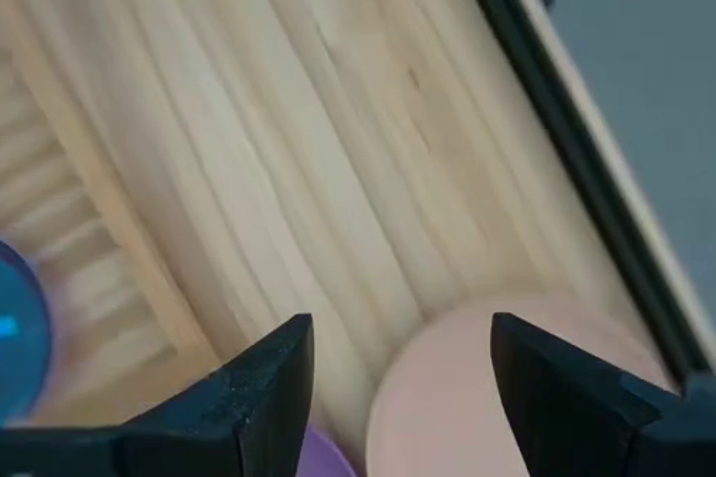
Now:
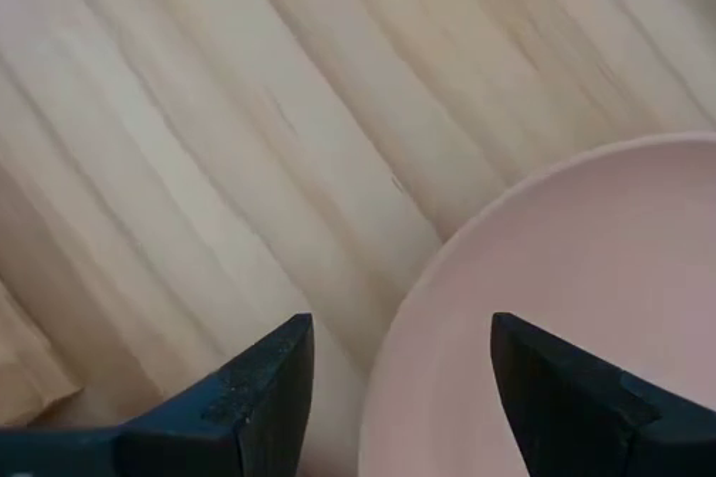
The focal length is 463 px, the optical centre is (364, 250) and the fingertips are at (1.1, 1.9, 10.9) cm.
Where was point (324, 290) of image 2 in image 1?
[354, 321]
